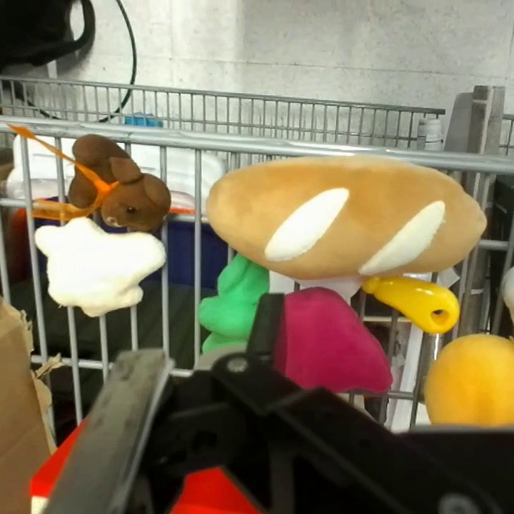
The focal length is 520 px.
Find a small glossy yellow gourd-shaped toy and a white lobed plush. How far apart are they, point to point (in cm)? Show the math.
Small glossy yellow gourd-shaped toy: pixel (415, 302), depth ≈ 29.3 cm
White lobed plush: pixel (98, 265), depth ≈ 28.5 cm
Difference in the image plane ≈ 17.5 cm
Depth difference = 29.3 - 28.5 = 0.8 cm
Straight-line distance = √(difference in the image plane² + depth difference²) = √(17.5² + 0.8²) = 17.5 cm
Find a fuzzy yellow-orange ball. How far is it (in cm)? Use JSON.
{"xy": [487, 386], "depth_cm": 27.0}
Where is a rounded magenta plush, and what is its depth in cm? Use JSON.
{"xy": [329, 343], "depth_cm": 27.7}
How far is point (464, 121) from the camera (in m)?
0.828
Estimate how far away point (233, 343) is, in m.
0.309
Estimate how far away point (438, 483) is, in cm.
7.3
